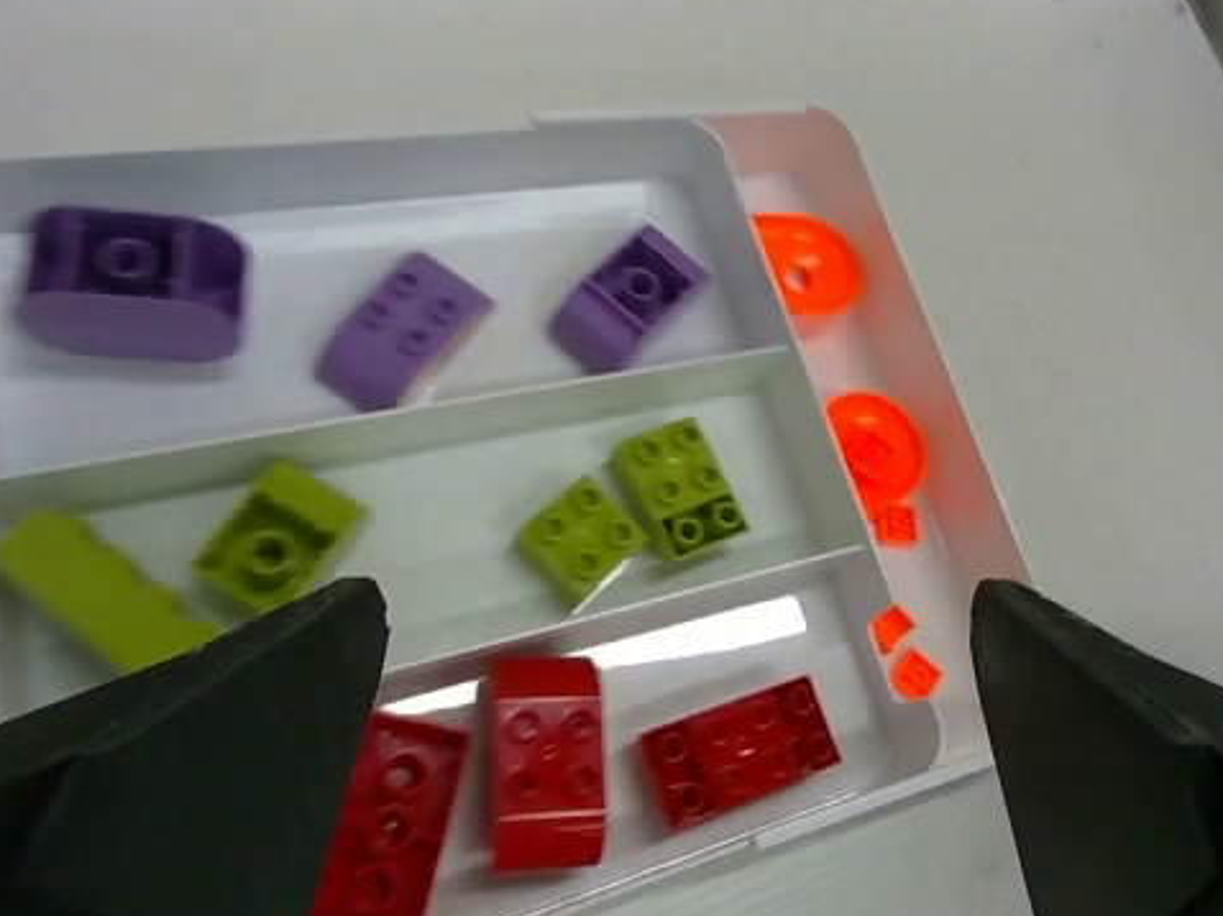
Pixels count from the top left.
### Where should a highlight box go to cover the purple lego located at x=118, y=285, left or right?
left

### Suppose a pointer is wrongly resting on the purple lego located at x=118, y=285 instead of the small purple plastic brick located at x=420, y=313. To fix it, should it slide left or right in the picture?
right

